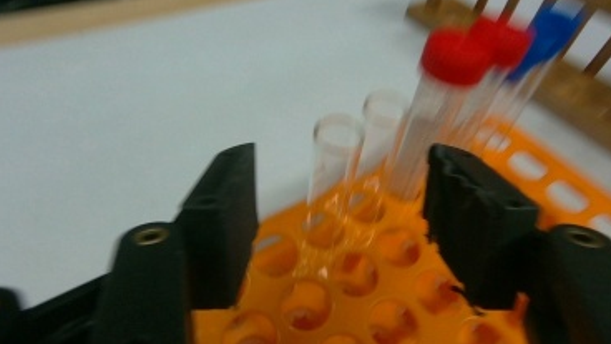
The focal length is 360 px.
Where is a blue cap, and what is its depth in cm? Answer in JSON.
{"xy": [553, 25], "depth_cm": 14.3}
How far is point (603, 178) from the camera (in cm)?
24.7
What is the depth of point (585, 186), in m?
0.174
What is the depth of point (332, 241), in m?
0.147
